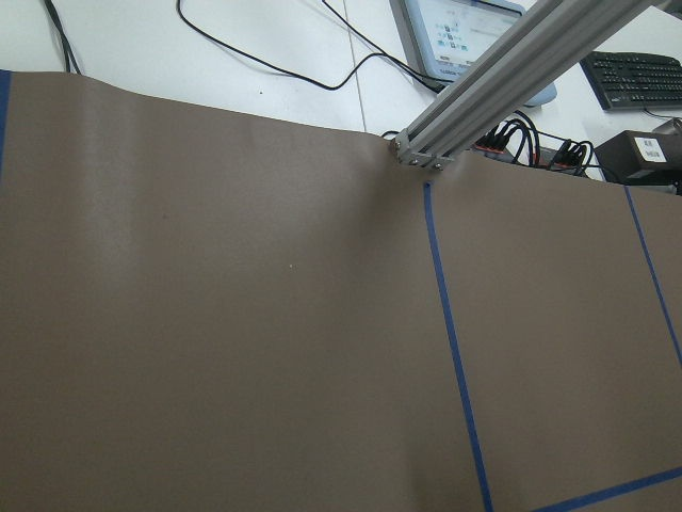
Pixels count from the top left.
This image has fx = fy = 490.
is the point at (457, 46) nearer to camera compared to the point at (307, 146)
nope

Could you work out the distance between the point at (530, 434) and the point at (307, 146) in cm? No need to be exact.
The point at (530, 434) and the point at (307, 146) are 37 centimetres apart.

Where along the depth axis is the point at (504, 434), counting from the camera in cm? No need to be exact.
The point at (504, 434) has a depth from the camera of 50 centimetres.

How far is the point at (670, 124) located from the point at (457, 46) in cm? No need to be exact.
Straight-line distance, the point at (670, 124) to the point at (457, 46): 56 centimetres.

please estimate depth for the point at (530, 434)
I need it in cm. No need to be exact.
The depth of the point at (530, 434) is 51 centimetres.

